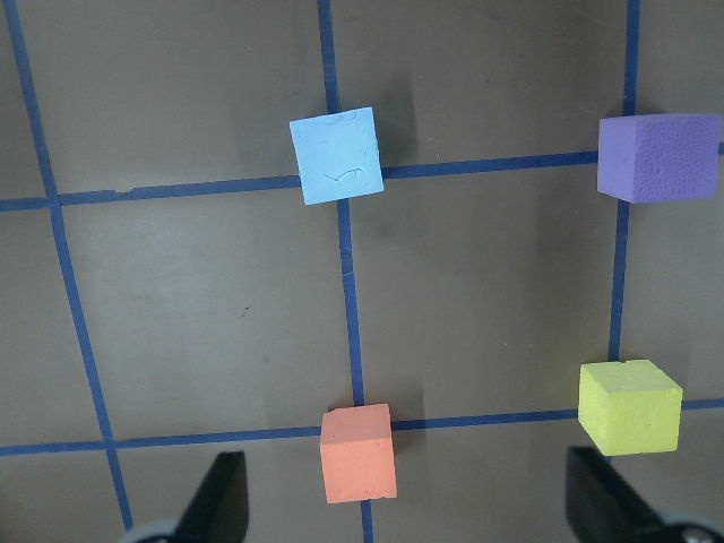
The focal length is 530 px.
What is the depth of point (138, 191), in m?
0.442
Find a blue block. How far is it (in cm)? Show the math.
Position in the image: (335, 146)
Edges: (330, 114), (345, 197)
Span in pixels = sqrt((345 - 330)^2 + (197 - 114)^2) = 84 px
True span: about 5.9 cm
Depth = focal length * true span / span in pixels = 530 * 5.9 / 84 = 37.2 cm
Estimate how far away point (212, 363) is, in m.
0.485
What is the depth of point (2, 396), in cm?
49.6
